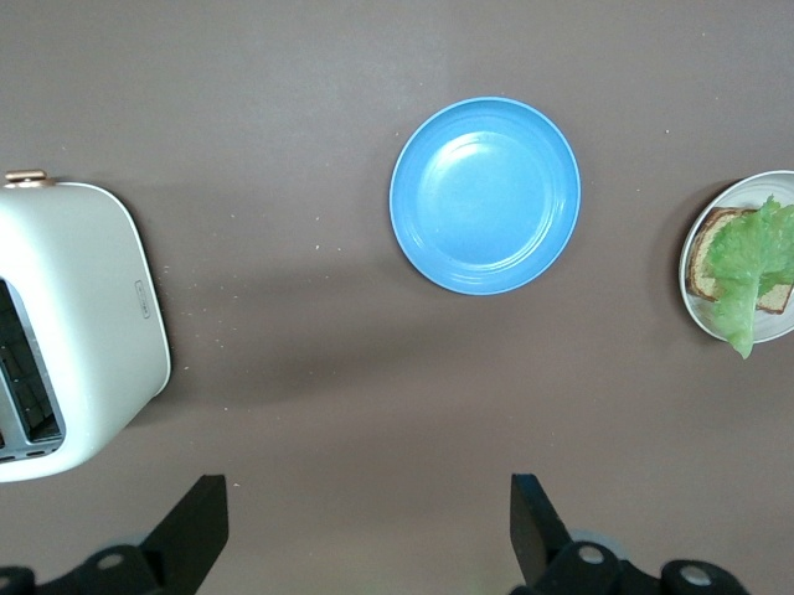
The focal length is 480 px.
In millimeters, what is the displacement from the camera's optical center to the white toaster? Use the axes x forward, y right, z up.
(373, -244, -7)
